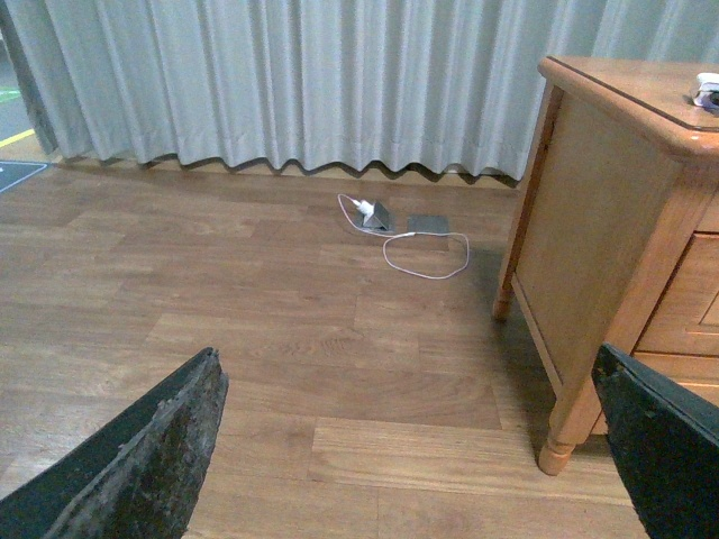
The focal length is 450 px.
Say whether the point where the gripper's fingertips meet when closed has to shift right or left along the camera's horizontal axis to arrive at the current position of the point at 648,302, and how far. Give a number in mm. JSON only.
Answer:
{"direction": "right", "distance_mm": 295}

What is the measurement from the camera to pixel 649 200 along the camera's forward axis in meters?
0.428

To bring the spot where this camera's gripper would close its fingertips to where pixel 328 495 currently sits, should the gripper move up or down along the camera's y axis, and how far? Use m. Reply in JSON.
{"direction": "down", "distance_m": 0.298}

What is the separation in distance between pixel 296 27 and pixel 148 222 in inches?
30.13

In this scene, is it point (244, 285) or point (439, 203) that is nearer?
point (244, 285)

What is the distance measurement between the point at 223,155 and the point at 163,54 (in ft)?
1.211

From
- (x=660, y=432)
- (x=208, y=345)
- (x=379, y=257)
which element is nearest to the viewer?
(x=660, y=432)

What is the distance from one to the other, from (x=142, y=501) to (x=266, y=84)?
1.615 metres

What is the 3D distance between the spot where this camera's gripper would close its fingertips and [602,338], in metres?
0.491

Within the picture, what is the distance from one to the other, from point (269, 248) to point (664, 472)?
3.909 ft

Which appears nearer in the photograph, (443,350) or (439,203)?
(443,350)

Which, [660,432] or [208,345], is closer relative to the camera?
[660,432]

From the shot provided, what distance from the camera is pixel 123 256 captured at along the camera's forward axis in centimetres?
116.7

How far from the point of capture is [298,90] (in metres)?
1.533

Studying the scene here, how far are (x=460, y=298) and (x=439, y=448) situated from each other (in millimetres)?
433

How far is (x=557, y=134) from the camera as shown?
693 millimetres

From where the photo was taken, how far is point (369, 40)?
1.433 metres

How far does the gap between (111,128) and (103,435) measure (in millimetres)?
1868

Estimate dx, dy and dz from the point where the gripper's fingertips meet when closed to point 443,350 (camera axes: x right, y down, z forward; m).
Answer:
(0.161, 0.134, 0.812)

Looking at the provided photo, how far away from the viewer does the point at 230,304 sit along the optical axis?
101.4 cm

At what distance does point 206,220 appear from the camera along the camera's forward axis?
1346mm

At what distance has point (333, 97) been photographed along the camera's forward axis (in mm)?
1539

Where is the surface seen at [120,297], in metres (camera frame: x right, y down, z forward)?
(-0.548, 0.048, 1.024)

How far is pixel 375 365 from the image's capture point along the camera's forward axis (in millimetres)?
875

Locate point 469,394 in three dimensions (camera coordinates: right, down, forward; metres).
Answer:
(0.200, 0.216, 0.816)

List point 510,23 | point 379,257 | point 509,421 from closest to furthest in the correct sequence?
point 509,421 → point 379,257 → point 510,23

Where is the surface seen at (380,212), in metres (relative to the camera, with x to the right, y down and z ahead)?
(0.064, -0.195, 1.379)
